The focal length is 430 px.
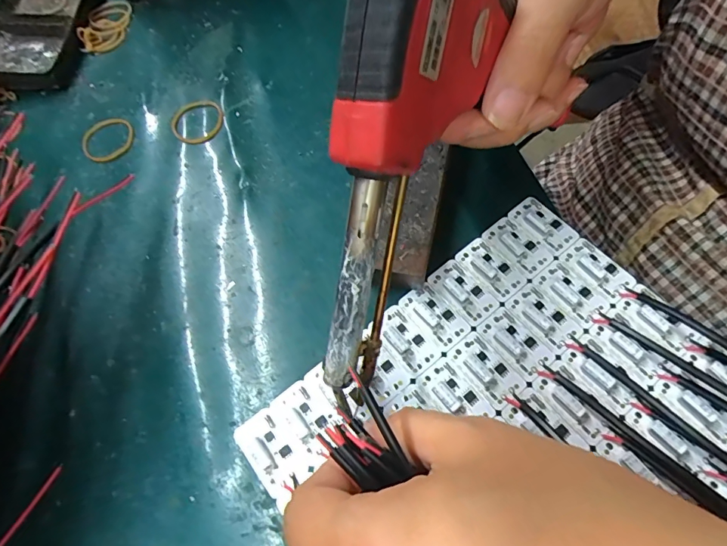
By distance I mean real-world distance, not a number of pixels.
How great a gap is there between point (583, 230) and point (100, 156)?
32.3 cm

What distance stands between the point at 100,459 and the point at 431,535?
169mm

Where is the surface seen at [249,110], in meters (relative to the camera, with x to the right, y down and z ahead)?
(-0.076, -0.108, 0.285)

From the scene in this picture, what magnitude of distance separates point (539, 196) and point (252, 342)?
174mm

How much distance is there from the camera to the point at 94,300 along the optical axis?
9.18 inches

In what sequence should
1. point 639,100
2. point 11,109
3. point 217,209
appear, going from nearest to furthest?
point 217,209
point 639,100
point 11,109

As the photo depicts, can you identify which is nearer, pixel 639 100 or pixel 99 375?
pixel 99 375

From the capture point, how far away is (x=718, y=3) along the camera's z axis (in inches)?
6.95

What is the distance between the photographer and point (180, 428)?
200 mm

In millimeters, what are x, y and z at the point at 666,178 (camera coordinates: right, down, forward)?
(175, -54, 247)

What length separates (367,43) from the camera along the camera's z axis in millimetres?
135

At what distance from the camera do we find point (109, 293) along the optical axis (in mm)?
234

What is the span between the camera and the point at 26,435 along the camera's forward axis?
0.203m

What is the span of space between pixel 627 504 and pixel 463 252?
0.143m

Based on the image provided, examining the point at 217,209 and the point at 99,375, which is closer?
the point at 99,375

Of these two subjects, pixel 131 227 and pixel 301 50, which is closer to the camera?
pixel 131 227

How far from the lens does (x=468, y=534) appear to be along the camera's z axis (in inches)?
3.94

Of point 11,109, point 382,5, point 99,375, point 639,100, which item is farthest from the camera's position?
point 11,109

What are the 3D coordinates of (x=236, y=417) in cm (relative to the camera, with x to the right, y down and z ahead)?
(-6.0, 6.7, 20.0)

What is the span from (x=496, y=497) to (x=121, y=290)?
21.5 centimetres

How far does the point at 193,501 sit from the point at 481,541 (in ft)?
0.456

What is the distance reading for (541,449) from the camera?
0.403ft

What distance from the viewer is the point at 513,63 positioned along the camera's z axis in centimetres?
16.3
